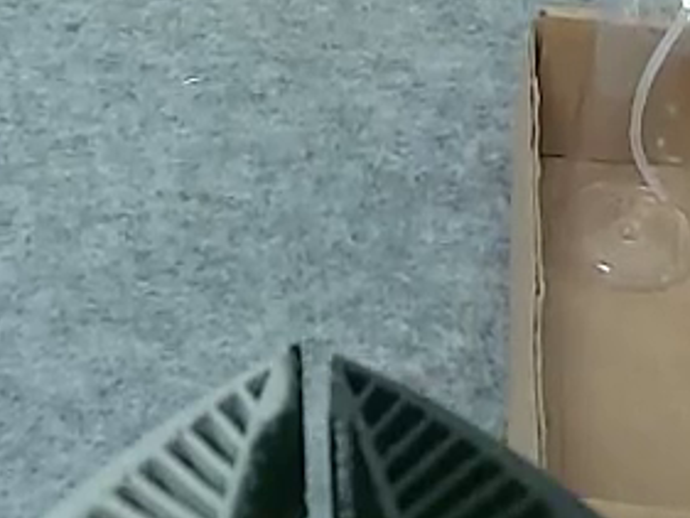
proximity winner the spot at 224,499 vs the spot at 313,77 - the spot at 224,499
deeper of the spot at 656,408 and the spot at 180,62 - the spot at 180,62
true distance the spot at 656,408 to the spot at 313,77 - 16 centimeters
direct distance the spot at 180,62–the spot at 217,315 - 10 centimeters
Euclidean the spot at 173,455–the spot at 617,121 - 19 centimeters
